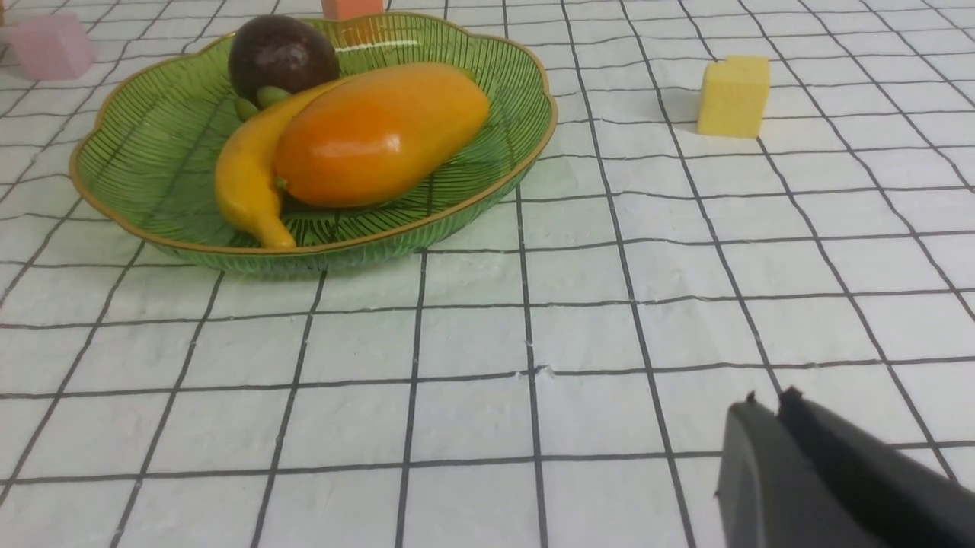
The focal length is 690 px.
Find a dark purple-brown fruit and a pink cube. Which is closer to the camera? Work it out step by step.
Dark purple-brown fruit: at (282, 54), depth ≈ 38.9 cm
Pink cube: at (52, 44), depth ≈ 47.9 cm
Depths: 38.9 < 47.9
Answer: dark purple-brown fruit
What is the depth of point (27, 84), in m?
0.489
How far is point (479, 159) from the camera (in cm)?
40.1
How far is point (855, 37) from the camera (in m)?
0.507
